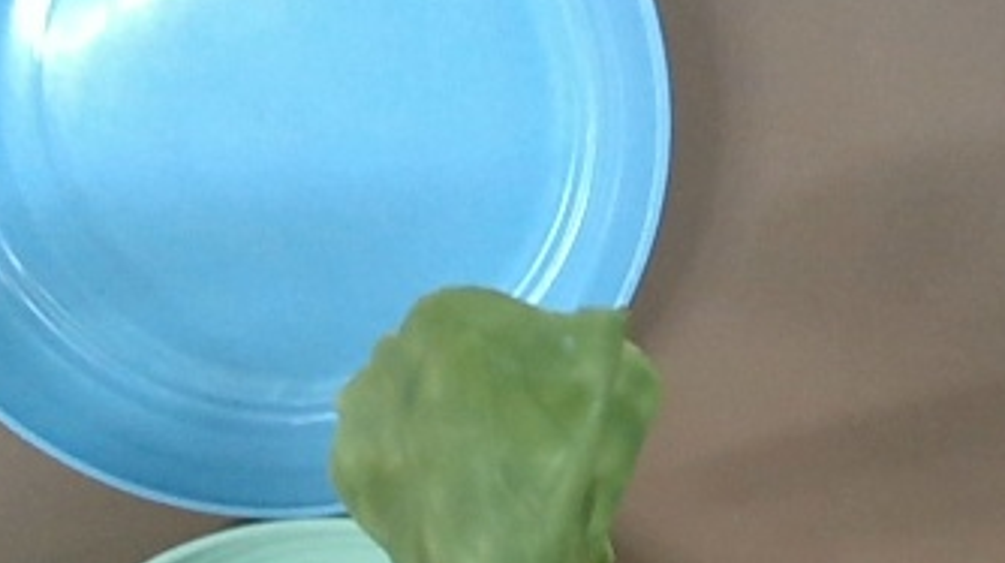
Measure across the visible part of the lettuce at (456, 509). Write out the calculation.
Real size ≈ 3.8 cm
Edges: (331, 473), (611, 555)
Apparent size = √((611 - 331)² + (555 - 473)²) = 292 px
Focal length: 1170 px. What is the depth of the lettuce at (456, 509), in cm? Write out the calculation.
Distance from the camera = focal length · real size / apparent size = 1170 · 3.8 / 292 = 15.2 cm
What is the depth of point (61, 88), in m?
0.290
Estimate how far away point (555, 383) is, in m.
0.146
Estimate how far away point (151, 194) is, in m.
0.297
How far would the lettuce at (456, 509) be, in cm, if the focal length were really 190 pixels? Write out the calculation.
Distance from the camera = focal length · real size / apparent size = 190 · 3.8 / 292 = 2.5 cm
